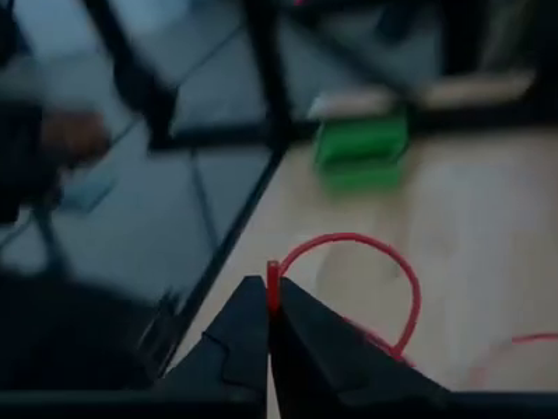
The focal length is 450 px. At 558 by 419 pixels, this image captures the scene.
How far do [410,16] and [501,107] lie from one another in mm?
412

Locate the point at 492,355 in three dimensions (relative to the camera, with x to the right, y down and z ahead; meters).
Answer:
(0.170, 0.117, 0.382)

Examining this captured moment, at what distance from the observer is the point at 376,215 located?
557 mm

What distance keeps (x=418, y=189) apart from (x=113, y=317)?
39.8 centimetres

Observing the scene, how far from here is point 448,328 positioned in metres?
0.410

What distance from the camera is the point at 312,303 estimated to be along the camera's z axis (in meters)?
0.090

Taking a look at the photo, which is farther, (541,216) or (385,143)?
(385,143)

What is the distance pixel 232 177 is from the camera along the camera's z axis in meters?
0.708

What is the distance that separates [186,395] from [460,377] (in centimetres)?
38.6

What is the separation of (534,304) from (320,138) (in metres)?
0.335

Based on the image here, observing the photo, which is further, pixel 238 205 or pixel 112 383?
pixel 238 205

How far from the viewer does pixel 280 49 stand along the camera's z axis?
66.1cm

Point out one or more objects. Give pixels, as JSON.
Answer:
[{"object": "red cord", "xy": [417, 294]}]

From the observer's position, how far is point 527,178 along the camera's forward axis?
1.820 ft

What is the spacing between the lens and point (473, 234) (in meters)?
0.498

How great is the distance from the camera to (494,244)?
48.1 centimetres

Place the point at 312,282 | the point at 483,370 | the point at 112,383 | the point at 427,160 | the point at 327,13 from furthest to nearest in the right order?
the point at 327,13, the point at 427,160, the point at 312,282, the point at 112,383, the point at 483,370

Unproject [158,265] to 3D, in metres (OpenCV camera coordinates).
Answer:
(-0.155, 0.072, 0.568)
